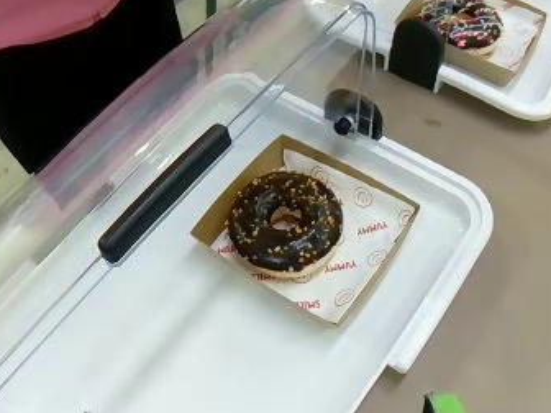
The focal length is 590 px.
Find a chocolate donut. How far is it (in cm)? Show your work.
Position in the image: (289, 199)
Edges: (228, 224), (341, 224)
Span in the image = 341 - 228 = 113 px
Real span ≈ 9.1 cm
Distance from the camera = focal length × real span / span in the image = 590 × 9.1 / 113 = 47.5 cm
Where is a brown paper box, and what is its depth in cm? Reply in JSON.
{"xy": [464, 59], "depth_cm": 56.3}
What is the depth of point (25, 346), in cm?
27.8
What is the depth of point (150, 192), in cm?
29.1
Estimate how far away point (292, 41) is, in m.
0.368
